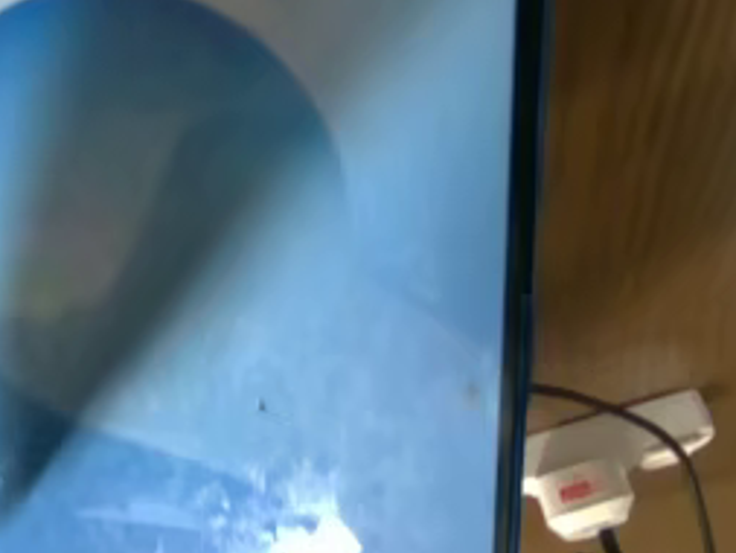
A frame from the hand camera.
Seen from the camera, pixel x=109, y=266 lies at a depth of 0.088m.
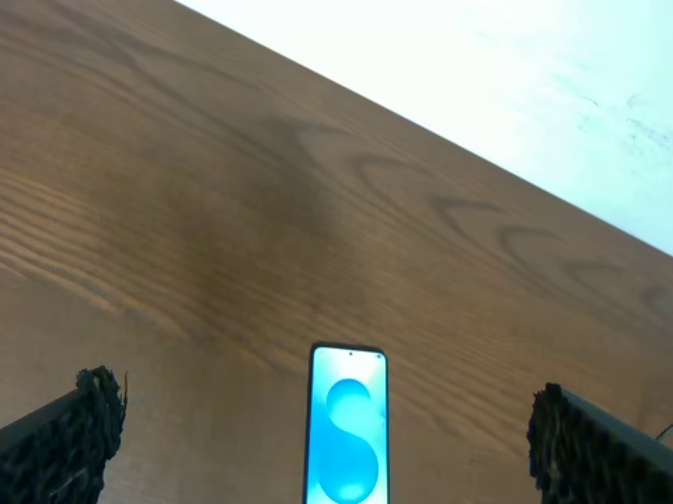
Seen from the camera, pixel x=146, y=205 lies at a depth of 0.414m.
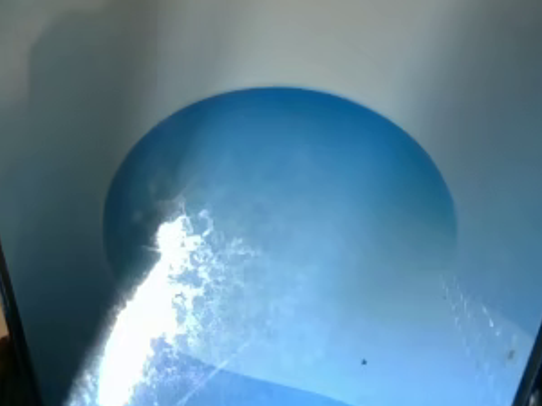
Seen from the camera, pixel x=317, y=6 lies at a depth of 0.059m.
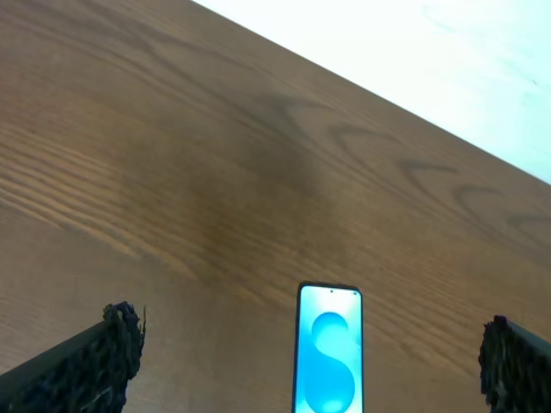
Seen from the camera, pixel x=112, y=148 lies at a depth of 0.426m.
